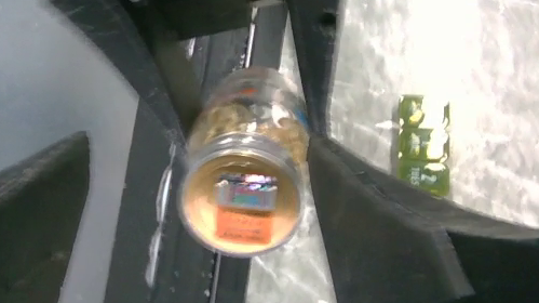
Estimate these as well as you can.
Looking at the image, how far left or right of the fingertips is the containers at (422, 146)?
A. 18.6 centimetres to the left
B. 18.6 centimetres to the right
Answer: B
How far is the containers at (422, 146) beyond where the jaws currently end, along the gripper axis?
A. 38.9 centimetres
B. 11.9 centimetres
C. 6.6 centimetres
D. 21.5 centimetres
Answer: B
